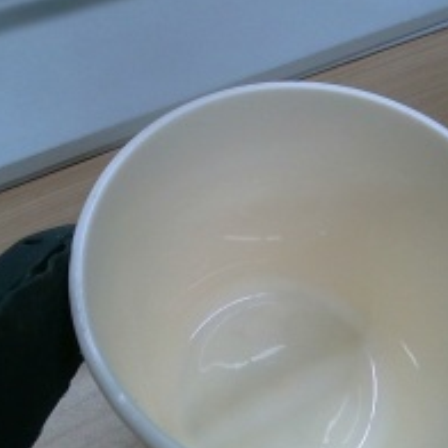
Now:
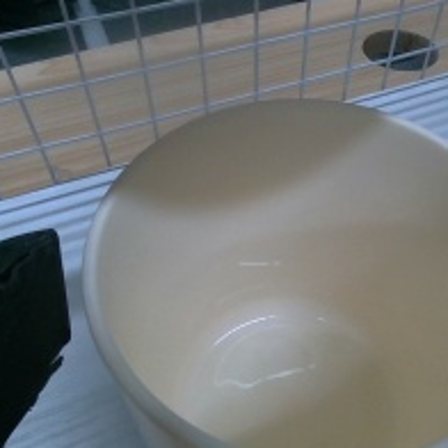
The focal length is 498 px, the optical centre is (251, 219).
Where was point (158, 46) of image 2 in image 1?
out of view
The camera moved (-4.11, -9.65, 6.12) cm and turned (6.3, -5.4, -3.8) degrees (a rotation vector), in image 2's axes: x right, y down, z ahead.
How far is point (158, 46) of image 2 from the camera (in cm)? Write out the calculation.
In image 1: out of view, so can't triangulate
Depth ≈ 32.0 cm
